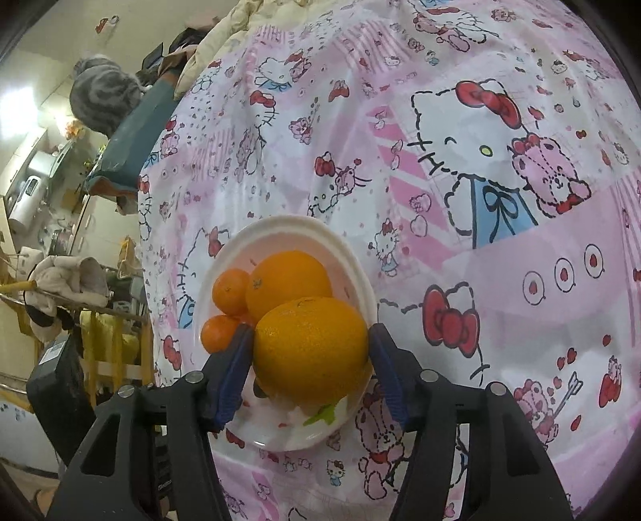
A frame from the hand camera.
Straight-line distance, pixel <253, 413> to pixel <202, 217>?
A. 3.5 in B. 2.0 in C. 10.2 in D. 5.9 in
C
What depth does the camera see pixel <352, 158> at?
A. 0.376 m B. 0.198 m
B
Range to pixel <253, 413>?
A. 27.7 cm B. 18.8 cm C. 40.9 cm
B
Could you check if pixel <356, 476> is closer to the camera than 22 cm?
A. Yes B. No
A
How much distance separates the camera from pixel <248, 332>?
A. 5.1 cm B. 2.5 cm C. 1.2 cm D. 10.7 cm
D
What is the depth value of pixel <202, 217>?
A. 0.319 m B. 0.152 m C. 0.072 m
A
